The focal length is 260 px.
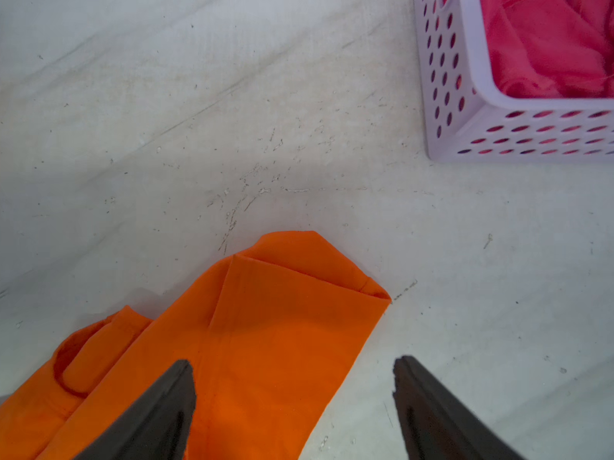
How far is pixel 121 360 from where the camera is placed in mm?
157

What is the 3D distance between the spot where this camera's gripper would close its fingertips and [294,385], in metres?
0.089

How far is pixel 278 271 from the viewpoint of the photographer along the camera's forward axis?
175 millimetres

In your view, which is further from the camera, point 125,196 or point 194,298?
point 125,196

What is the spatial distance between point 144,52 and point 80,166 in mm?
118

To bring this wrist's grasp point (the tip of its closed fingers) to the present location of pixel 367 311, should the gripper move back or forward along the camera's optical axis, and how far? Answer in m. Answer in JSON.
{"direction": "forward", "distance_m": 0.084}

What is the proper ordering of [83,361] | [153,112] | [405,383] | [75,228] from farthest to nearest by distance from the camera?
1. [153,112]
2. [75,228]
3. [83,361]
4. [405,383]

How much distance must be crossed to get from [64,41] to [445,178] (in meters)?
0.376

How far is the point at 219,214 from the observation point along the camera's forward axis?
20.6 cm

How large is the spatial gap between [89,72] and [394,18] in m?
0.293

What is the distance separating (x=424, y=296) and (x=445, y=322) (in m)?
0.021

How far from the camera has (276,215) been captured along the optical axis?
207mm

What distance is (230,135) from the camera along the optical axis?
0.721 feet

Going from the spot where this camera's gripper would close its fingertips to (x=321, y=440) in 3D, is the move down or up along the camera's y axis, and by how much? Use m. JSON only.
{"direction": "down", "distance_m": 0.084}

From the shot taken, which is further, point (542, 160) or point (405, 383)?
point (542, 160)

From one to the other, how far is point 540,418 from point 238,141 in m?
0.286

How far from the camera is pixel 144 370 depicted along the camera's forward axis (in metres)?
0.157

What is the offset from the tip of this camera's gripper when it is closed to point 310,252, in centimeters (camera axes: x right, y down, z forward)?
(0.7, -3.4, 8.6)

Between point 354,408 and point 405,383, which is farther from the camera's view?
point 354,408

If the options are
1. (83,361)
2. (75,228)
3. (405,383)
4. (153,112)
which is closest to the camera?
(405,383)

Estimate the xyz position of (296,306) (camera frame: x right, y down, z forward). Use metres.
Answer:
(-0.008, 0.048, 0.176)

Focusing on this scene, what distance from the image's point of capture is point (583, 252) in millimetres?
205

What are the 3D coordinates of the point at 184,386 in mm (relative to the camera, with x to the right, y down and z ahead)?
(-44, 52, 90)

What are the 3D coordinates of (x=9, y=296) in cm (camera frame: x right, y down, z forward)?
(-23.5, 4.9, 19.0)

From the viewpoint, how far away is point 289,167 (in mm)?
215

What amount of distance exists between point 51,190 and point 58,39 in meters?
0.150

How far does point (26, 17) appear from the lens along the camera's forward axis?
24.2 cm
